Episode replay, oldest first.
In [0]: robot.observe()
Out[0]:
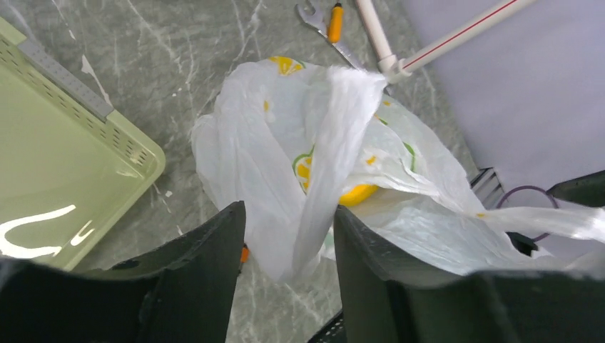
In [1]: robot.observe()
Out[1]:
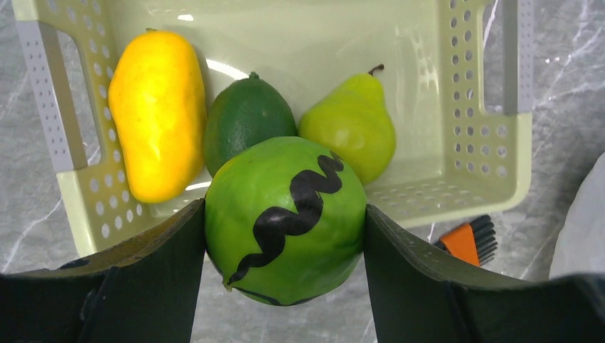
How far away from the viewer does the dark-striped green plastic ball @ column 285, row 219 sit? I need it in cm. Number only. 11.4
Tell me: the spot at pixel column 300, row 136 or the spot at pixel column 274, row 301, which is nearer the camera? spot at pixel column 274, row 301
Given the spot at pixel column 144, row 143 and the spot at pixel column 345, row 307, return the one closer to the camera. spot at pixel column 144, row 143
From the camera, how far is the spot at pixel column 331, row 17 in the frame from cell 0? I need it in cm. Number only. 52.7
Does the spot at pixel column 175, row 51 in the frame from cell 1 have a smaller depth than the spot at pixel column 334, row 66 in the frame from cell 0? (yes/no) yes
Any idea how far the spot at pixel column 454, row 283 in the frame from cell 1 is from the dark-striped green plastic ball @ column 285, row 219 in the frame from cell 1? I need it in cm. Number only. 6.5
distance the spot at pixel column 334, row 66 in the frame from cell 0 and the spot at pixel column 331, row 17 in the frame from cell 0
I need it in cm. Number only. 8.9
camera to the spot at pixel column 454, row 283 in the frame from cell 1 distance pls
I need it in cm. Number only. 6.0
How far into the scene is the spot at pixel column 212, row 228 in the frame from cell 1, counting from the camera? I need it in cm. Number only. 12.4
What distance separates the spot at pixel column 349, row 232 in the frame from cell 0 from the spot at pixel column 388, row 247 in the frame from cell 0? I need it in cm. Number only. 1.6
